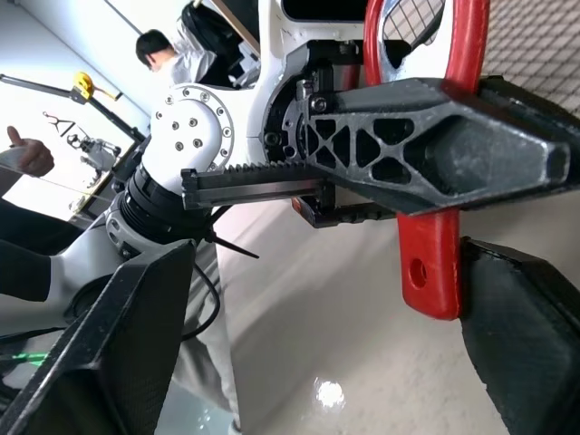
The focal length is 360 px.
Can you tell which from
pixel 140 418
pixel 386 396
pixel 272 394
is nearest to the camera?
pixel 140 418

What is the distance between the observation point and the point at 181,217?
24.6cm

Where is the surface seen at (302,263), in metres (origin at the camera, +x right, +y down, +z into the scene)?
(0.012, 0.037, 0.283)

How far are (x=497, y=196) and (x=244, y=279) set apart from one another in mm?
286

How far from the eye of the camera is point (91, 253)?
0.848 feet

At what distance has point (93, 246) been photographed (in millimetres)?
260

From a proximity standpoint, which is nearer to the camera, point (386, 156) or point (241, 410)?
point (386, 156)

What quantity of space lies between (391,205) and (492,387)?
4.3 centimetres

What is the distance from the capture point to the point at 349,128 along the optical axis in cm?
8.2

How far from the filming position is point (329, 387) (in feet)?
0.640

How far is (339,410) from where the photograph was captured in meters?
0.182

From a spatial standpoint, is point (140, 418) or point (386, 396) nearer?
point (140, 418)

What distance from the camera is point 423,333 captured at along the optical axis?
176 millimetres

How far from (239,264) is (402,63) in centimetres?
29.2

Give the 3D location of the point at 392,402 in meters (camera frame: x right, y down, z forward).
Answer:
(0.050, 0.087, 0.166)

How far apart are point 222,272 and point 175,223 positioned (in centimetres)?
13.8

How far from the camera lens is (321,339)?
0.220 m

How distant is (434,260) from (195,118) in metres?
0.156

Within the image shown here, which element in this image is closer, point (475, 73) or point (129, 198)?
point (475, 73)

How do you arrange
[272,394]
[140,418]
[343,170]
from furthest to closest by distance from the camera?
[272,394], [343,170], [140,418]

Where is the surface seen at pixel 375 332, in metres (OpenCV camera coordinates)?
(0.049, 0.063, 0.195)

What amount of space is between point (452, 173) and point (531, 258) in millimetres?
25

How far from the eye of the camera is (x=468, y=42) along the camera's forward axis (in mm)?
66
